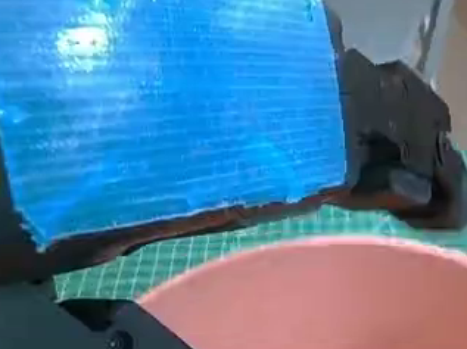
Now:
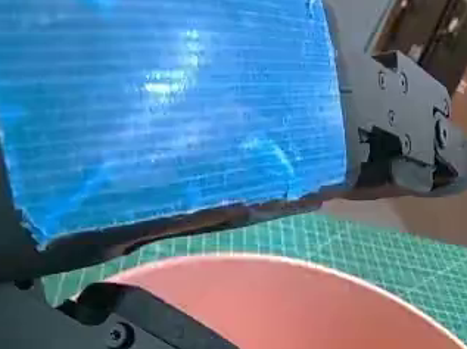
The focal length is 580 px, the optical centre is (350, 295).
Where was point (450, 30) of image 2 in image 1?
out of view
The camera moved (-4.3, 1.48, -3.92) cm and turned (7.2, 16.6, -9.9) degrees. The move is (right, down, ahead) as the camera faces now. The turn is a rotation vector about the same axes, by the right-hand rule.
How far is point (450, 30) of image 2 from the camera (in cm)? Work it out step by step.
Match in image 1: out of view, so can't triangulate
Depth ≈ 247.0 cm
